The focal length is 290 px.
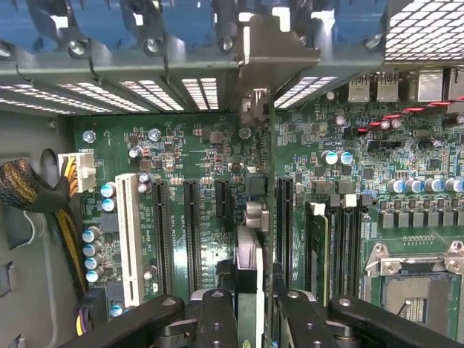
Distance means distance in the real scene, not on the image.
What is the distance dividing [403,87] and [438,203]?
0.087m

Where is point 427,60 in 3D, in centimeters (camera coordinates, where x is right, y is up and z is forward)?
(10.4, 6.1, 15.4)

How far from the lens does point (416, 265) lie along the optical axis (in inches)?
8.01

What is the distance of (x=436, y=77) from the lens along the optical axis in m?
0.165

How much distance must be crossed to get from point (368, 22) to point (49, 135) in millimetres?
176

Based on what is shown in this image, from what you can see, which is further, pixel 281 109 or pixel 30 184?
pixel 281 109

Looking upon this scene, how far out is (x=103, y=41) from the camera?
0.074 m

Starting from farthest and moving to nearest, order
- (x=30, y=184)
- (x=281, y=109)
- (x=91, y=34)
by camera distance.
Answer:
(x=281, y=109)
(x=30, y=184)
(x=91, y=34)

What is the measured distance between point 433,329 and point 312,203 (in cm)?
13.4

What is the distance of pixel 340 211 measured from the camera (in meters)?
0.192

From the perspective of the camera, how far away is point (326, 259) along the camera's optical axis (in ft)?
0.559

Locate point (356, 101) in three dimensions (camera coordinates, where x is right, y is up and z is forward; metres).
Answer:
(0.075, 0.044, 0.176)

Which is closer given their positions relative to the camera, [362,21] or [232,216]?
[362,21]

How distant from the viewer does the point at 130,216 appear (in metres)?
0.184

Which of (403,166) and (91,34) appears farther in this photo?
(403,166)

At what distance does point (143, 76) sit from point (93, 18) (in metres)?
0.023

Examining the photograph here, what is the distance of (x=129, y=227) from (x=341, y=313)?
0.136 meters

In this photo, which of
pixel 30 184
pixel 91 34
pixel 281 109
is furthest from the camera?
pixel 281 109

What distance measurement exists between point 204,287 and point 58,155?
12.4 cm

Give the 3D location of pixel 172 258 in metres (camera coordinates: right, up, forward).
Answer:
(-0.040, -0.057, 0.197)

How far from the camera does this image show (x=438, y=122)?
0.640 ft

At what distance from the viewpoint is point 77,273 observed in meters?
0.190

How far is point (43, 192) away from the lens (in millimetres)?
130
